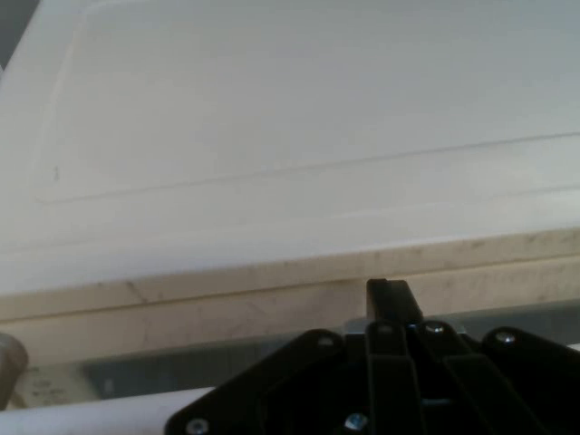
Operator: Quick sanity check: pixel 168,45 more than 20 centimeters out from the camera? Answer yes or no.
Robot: Yes
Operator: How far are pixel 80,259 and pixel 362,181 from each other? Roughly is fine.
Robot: 13 centimeters
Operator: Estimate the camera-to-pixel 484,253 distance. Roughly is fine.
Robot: 23 centimeters
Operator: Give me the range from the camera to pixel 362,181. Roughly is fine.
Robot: 25 centimeters
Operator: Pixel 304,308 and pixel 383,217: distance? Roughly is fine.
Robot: 5 centimeters
